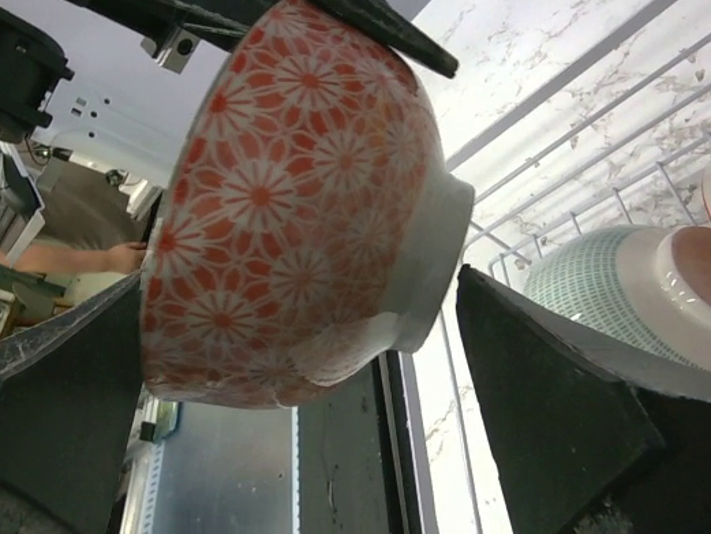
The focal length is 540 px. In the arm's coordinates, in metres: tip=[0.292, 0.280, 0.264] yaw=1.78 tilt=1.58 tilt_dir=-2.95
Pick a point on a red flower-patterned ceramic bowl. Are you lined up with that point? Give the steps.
Red flower-patterned ceramic bowl: at (305, 250)
Spot straight below the gripper: (704, 454)
Error right in the picture ≈ 0.034 m (measured in the arm's xy plane; from this camera angle, the point appears left of the landing spot)
Error up in the picture ≈ -0.023 m (measured in the arm's xy plane; from this camera angle, the point appears above the landing spot)
Picture right, in the arm's axes = (cos(yaw), sin(yaw)) = (cos(1.78), sin(1.78)) = (-0.208, 0.978)
Picture up, in the arm's axes = (-sin(yaw), cos(yaw)) = (-0.978, -0.208)
Move = error right × picture right + error up × picture up = 0.034 × (-0.208, 0.978) + (-0.023) × (-0.978, -0.208) = (0.015, 0.038) m
Goal = tip + move = (0.292, 0.280) + (0.015, 0.038) = (0.307, 0.318) m
Length of the move = √(0.015² + 0.038²) = 0.041 m
Lined up (within 0.02 m)? 0.041 ≥ 0.02, so no
